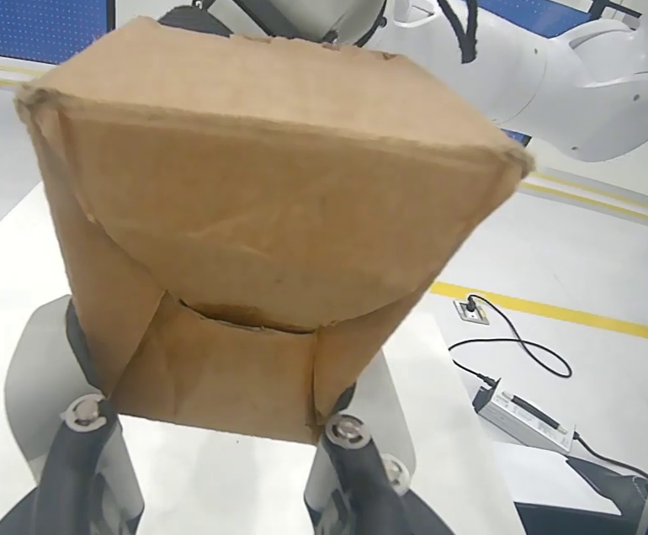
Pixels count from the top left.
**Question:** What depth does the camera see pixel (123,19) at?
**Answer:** roughly 2.56 metres

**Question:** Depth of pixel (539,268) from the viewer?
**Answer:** roughly 2.32 metres

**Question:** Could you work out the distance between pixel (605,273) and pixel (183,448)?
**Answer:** roughly 2.71 metres

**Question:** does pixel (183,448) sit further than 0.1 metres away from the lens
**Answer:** yes

